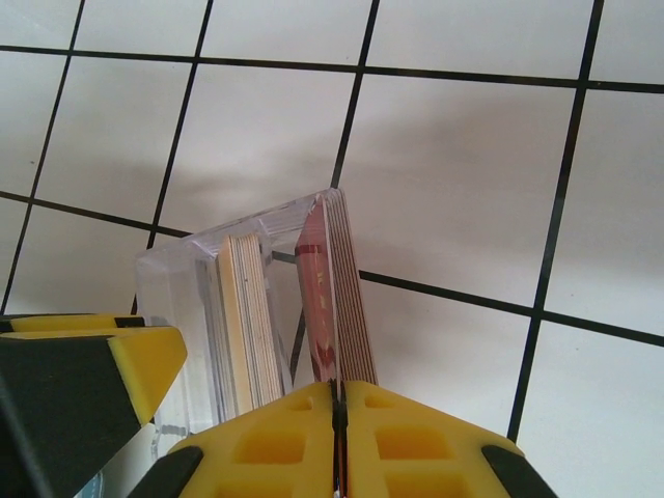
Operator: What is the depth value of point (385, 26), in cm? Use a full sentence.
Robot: From the lens, point (385, 26) is about 20cm away.
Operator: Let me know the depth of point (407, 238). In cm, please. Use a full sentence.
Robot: The estimated depth of point (407, 238) from the camera is 19cm.
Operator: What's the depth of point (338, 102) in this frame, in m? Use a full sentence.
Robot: Relative to the camera, point (338, 102) sits at a depth of 0.21m.
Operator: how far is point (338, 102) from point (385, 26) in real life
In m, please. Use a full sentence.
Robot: Taking depth into account, point (385, 26) and point (338, 102) are 0.04m apart.
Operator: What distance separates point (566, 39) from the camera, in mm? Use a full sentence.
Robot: The distance between the lens and point (566, 39) is 178mm.
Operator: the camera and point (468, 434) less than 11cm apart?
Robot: yes
